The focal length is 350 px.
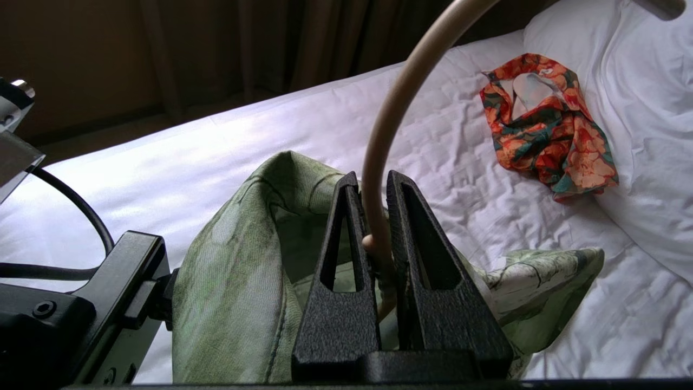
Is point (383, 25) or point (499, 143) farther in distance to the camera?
point (383, 25)

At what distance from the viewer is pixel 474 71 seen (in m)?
0.998

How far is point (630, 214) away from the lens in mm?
733

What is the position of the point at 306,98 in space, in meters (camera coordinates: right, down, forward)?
(-0.094, -0.227, 0.802)

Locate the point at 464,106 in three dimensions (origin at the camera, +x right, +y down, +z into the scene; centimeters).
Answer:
(30.2, -23.3, 89.7)

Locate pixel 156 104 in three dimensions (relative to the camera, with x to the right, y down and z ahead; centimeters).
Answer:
(-81.1, -39.3, 147.4)

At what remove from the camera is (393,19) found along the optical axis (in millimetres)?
1577

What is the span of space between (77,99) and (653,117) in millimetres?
1745

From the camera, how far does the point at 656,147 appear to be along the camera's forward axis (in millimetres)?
700

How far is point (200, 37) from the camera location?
4.309 feet

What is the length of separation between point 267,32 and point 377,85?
2.543ft

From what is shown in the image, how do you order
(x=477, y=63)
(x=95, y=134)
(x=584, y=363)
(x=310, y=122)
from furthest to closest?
1. (x=95, y=134)
2. (x=477, y=63)
3. (x=310, y=122)
4. (x=584, y=363)

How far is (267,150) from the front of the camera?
0.691m

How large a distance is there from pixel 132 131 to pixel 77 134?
19.3 centimetres

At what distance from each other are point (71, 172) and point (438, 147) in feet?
2.304

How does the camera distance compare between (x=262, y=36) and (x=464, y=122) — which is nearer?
(x=464, y=122)

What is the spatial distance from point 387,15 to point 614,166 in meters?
1.128

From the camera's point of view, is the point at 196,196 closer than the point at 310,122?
Yes

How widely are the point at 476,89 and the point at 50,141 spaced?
4.997 feet

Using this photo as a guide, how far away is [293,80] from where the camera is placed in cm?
158.1

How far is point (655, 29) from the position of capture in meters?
0.748

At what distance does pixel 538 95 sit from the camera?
85.0 cm

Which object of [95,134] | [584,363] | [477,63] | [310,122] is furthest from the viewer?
[95,134]
